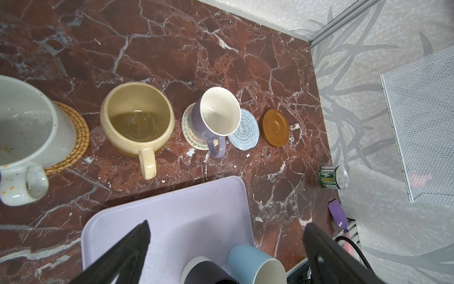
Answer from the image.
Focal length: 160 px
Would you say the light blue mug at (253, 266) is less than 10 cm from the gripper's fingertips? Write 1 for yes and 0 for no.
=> 0
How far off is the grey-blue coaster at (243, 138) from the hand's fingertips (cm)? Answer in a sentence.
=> I'd put it at 33.3 cm.
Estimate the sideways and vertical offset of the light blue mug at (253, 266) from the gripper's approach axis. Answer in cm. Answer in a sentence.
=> It's 4.8 cm right and 22.2 cm down.
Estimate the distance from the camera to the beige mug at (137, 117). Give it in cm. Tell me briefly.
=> Maybe 29.6 cm.
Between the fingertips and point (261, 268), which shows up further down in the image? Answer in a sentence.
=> Point (261, 268) is further down in the image.
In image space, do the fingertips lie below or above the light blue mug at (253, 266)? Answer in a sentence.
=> The fingertips appear above the light blue mug at (253, 266) in the frame.
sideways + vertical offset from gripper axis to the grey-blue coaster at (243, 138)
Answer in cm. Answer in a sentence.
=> It's 4.7 cm right and 9.5 cm down.
